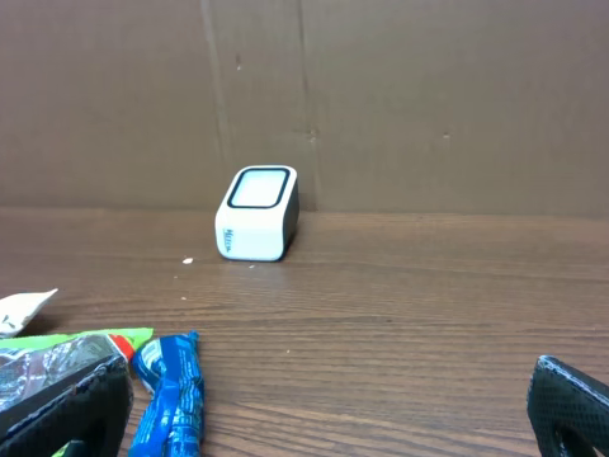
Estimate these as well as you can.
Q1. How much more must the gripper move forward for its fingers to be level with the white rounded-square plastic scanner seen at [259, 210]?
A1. ~41.1 centimetres

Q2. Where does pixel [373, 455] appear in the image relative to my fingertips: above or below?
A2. below

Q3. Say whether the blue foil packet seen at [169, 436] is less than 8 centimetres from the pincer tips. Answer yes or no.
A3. no

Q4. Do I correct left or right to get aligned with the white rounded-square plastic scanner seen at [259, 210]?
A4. left

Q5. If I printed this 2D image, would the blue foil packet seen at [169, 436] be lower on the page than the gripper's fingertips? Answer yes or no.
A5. yes

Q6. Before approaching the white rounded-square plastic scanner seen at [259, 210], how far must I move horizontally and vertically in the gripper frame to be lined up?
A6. left: 8.9 centimetres, down: 12.6 centimetres

